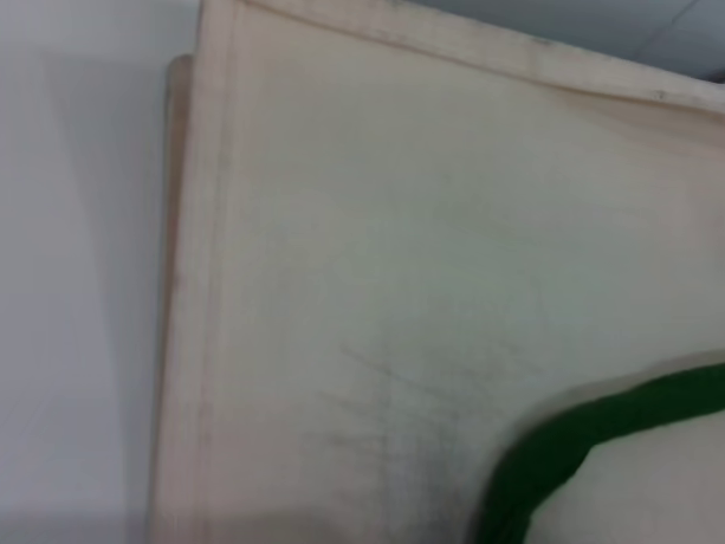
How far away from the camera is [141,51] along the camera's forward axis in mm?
261

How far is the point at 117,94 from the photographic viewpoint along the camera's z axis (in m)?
0.253

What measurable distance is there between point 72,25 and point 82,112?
0.109ft

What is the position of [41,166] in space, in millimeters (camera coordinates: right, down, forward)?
(-104, -35, 236)

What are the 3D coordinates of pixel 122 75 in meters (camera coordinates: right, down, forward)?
(-0.085, -0.069, 0.256)

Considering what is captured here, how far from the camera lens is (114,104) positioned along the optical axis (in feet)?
0.826

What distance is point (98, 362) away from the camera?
232 millimetres

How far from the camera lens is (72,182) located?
0.239 meters

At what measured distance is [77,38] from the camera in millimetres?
253

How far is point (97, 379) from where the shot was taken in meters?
0.231

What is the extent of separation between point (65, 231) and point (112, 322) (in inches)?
1.30

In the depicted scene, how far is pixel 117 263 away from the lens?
9.45 inches

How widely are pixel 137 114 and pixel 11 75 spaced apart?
4.1 centimetres

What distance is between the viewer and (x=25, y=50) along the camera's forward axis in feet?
0.801

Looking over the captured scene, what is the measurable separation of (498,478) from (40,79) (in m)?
0.207

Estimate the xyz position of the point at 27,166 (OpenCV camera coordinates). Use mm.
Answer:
(-108, -34, 235)
